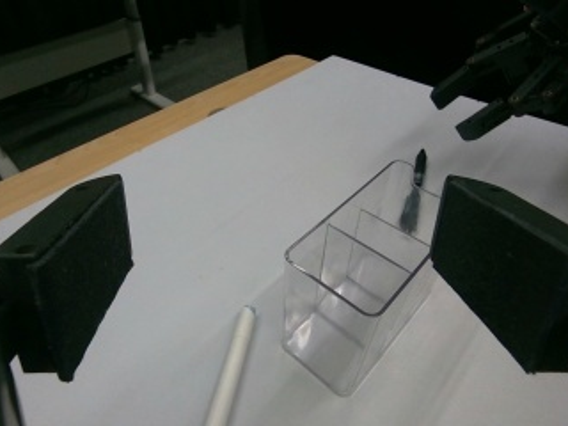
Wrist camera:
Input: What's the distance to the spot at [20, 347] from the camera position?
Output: About 0.066m
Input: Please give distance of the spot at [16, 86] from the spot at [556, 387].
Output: About 1.892m
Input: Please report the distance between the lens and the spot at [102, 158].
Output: About 0.488m
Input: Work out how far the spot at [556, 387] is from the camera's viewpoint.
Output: About 0.274m
